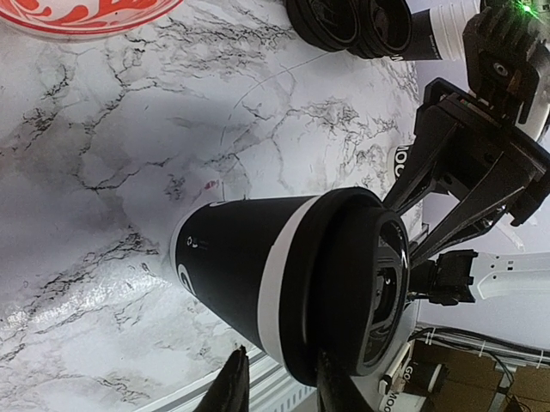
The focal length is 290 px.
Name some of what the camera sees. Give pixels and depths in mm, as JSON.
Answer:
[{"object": "cup", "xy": [258, 275], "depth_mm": 101}]

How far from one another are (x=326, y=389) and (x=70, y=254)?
0.459 ft

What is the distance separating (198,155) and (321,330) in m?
0.139

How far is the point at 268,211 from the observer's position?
4.71 inches

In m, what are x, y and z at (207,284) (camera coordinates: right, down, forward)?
(-0.034, 0.034, 0.130)

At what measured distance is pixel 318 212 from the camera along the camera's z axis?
0.097 meters

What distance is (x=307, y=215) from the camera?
0.099 meters

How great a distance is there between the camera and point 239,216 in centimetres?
13.2

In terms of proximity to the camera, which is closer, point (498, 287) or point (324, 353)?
point (324, 353)

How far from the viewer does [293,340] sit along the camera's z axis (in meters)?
0.087

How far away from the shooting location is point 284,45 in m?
0.231

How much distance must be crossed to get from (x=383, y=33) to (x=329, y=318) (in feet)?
1.092

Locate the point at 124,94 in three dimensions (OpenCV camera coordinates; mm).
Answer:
(-90, -67, 140)

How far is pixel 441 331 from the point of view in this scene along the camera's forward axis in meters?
0.633

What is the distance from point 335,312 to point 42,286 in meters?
0.146

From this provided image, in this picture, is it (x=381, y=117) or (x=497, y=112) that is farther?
(x=381, y=117)

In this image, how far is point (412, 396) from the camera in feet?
1.822

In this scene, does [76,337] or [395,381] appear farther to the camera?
[395,381]
